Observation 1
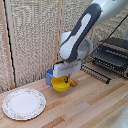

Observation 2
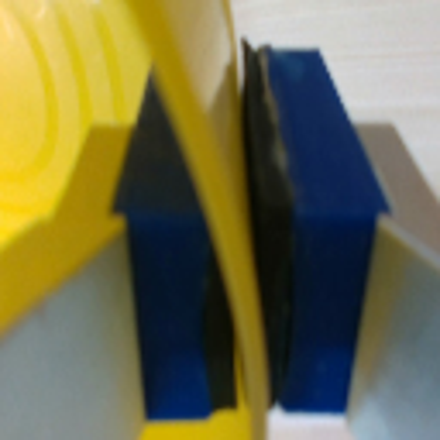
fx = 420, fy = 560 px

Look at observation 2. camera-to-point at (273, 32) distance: 17 centimeters.
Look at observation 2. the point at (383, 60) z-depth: 18 centimeters.
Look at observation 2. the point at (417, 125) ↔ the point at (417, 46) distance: 3 centimeters.
